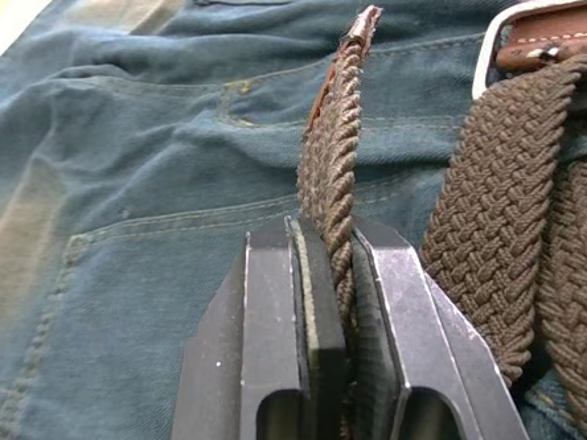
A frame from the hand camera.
1. the braided belt near (332, 164) further than 4.2 cm from cam
(Y/N)
Y.
2. Pixel (270, 160) further away than pixel (549, 152)? (Y/N)
Y.
3. Camera distance of pixel (418, 424)?
Roughly 6.1 cm from the viewpoint.
4. Need depth of pixel (89, 288) from the camera.
24.3 cm or so.
5. Give the depth of pixel (554, 156) relative to the camera.
Roughly 12.8 cm from the viewpoint.
6. How far from the camera would you say pixel (16, 307) is?
The camera is 25.7 cm from pixel (16, 307).
7. What distance separates pixel (98, 197) from the camera?
That's 27.9 cm.
